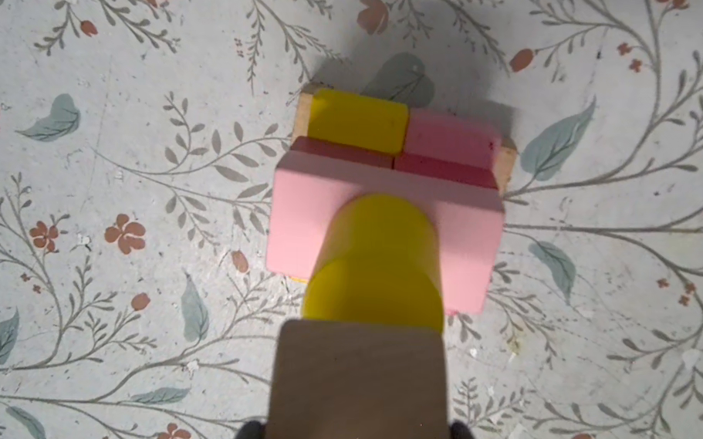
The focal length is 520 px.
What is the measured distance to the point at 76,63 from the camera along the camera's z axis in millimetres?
190

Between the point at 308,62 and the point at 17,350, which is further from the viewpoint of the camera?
the point at 17,350

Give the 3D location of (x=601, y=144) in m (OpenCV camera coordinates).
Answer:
(0.088, -0.025, 0.179)

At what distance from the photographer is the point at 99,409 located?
252 mm

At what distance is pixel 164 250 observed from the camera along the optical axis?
216 millimetres

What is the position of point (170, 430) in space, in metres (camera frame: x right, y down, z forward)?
(-0.083, 0.088, 0.252)

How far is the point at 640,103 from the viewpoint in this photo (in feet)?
0.566

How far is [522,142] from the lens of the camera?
182mm

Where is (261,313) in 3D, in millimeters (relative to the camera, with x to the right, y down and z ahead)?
(-37, 35, 222)

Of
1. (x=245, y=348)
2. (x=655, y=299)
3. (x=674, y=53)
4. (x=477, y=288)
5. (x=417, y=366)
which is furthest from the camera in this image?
(x=245, y=348)

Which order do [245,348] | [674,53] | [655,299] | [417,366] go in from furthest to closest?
1. [245,348]
2. [655,299]
3. [674,53]
4. [417,366]

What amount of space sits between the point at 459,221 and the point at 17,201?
184 millimetres

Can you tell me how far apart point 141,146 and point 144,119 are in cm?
1.0

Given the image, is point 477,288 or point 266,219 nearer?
point 477,288

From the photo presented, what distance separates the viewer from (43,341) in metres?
0.241

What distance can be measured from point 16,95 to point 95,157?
3.6cm

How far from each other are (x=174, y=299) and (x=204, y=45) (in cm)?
10.2

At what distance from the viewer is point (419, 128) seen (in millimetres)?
156

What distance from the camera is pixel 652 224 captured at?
0.188 meters

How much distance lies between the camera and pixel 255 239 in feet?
0.687

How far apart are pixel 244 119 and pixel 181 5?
0.043 metres

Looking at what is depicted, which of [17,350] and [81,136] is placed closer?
[81,136]

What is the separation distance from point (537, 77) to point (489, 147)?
3.9 cm
